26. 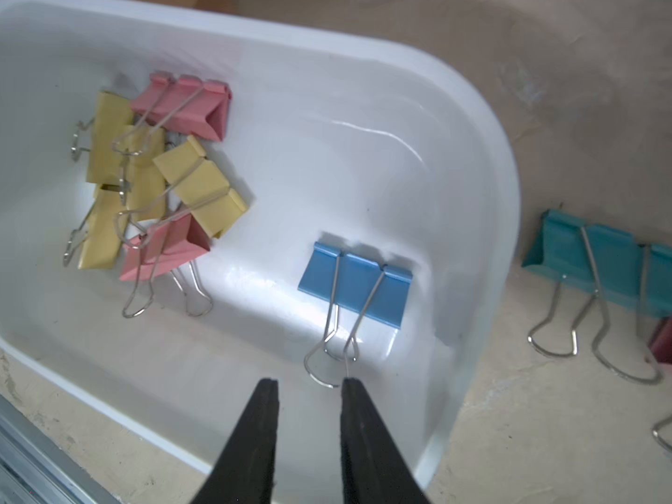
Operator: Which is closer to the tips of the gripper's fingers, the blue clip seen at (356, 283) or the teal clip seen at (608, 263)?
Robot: The blue clip.
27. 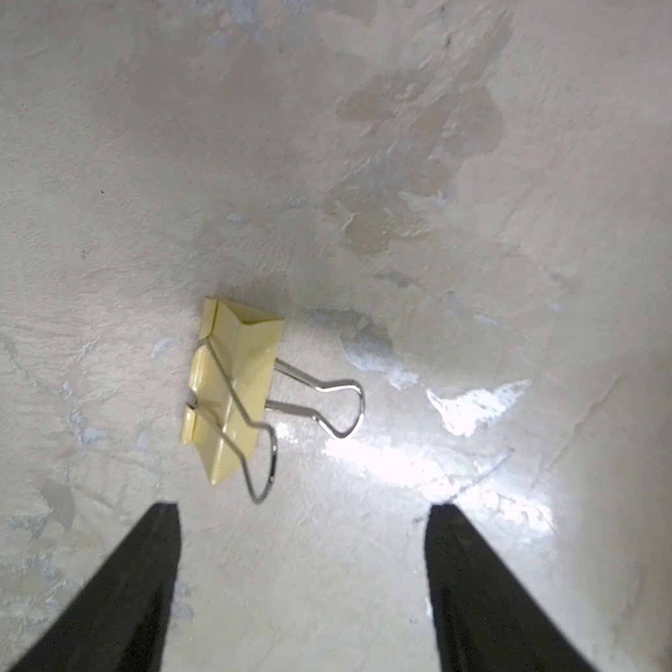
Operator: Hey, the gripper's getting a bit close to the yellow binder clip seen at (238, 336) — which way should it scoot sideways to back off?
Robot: Right.
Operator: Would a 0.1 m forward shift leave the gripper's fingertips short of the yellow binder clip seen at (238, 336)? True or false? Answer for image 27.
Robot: False.
